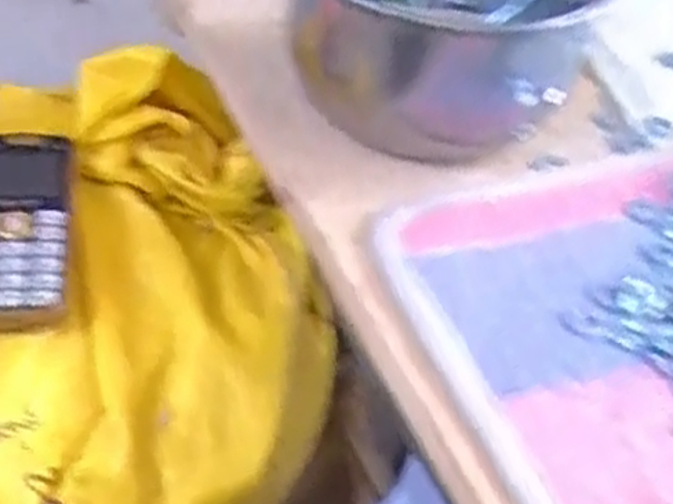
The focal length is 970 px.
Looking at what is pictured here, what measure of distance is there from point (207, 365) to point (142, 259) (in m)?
0.076

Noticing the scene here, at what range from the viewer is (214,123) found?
1.924 ft

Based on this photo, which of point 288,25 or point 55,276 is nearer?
point 55,276

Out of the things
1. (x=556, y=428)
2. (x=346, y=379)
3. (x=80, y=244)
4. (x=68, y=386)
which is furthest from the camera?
(x=346, y=379)

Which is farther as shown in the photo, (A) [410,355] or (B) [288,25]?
(B) [288,25]

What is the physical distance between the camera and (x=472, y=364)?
1.313 feet

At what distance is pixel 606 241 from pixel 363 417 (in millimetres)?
181

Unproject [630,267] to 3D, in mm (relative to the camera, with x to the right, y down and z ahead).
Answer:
(140, 8, 469)

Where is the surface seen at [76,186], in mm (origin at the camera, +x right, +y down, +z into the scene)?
(-143, -36, 528)

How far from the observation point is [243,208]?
0.573 metres

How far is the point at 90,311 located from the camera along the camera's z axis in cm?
48.7

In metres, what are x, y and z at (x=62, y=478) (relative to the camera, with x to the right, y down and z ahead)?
(-0.128, 0.106, 0.443)

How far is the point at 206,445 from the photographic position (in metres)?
0.473

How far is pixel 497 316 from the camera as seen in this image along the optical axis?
0.426 meters

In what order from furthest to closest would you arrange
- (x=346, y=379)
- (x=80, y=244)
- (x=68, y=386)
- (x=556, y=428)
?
(x=346, y=379) → (x=80, y=244) → (x=68, y=386) → (x=556, y=428)

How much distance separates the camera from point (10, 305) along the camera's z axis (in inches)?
18.36

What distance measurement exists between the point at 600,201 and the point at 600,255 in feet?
0.138

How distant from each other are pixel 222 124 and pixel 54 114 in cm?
9.9

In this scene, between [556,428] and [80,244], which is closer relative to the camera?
[556,428]

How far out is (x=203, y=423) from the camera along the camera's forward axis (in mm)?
474

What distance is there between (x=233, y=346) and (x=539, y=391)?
0.582 ft

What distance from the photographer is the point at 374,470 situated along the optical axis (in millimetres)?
587

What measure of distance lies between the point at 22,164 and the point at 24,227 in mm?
44
